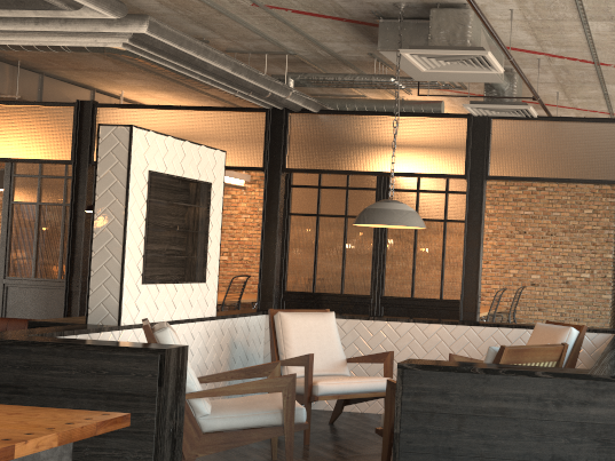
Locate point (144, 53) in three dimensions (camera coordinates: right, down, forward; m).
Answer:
(-1.12, -1.28, 7.41)

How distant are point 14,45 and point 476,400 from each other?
4.86 meters

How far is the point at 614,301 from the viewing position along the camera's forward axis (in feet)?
45.8

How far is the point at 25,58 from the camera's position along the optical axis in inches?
401

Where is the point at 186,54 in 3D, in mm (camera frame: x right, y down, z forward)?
(-826, -1267, 7314)

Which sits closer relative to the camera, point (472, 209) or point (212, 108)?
point (472, 209)

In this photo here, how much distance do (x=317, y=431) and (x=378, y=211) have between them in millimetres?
1942

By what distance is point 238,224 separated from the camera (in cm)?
1487

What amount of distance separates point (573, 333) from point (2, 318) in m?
5.40

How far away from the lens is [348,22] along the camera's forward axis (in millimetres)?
7344

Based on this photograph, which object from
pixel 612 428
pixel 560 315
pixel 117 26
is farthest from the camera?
pixel 560 315

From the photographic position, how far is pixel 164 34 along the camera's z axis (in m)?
6.66

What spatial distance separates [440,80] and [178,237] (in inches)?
99.0

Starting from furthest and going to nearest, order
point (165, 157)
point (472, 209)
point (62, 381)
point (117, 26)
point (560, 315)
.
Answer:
point (560, 315) > point (472, 209) > point (165, 157) > point (117, 26) > point (62, 381)

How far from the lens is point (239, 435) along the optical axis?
5.69 metres

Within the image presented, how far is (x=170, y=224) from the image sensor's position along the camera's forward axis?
7.09 m

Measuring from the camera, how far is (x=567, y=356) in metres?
6.82

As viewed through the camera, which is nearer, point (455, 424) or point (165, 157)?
point (455, 424)

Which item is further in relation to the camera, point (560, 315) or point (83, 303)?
point (560, 315)

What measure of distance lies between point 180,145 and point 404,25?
1.81 meters

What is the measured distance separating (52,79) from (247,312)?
400 centimetres

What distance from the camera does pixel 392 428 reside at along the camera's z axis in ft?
18.0

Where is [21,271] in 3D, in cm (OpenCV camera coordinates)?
(-303, 46, 1166)
